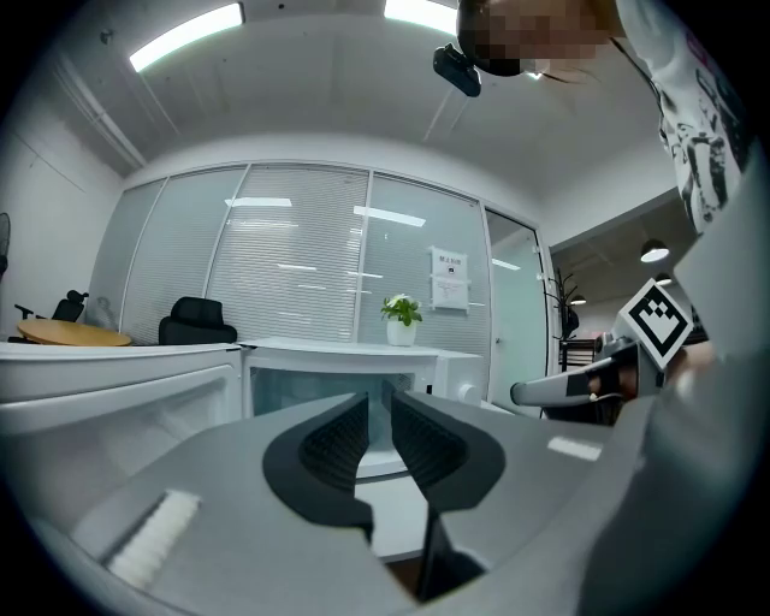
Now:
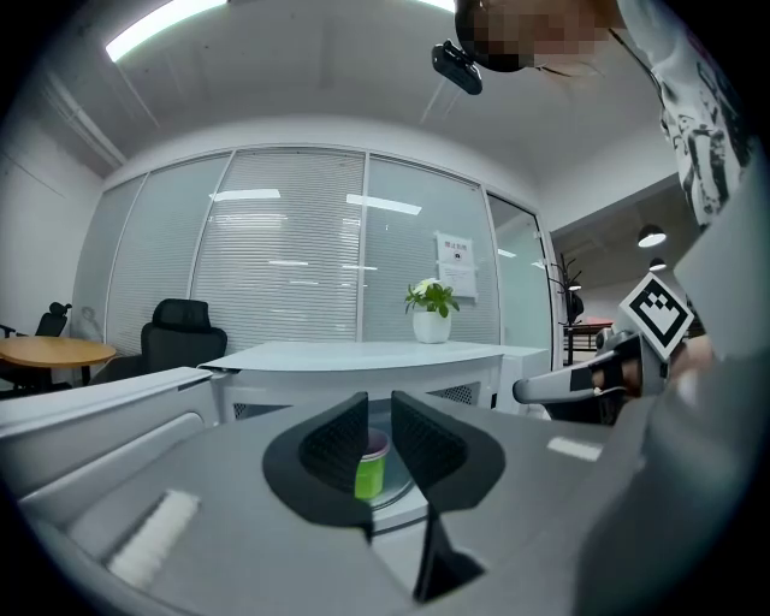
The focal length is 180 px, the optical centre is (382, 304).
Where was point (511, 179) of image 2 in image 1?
[513, 195]
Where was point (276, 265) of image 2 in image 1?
[284, 269]
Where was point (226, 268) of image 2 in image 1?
[240, 271]
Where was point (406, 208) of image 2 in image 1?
[407, 220]
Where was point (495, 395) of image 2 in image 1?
[432, 385]
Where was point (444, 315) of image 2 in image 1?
[409, 323]
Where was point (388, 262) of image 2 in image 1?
[386, 271]
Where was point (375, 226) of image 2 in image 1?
[376, 236]
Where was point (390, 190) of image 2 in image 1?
[392, 206]
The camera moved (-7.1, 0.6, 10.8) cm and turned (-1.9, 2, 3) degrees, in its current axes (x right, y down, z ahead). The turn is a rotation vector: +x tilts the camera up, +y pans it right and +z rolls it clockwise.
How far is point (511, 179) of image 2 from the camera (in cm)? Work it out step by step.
Same point in image 1: (513, 195)
Lens distortion: too large to triangulate
Depth: about 161.5 cm
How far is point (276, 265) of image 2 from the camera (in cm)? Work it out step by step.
Same point in image 1: (284, 269)
Lens distortion: too large to triangulate
Depth: about 94.8 cm
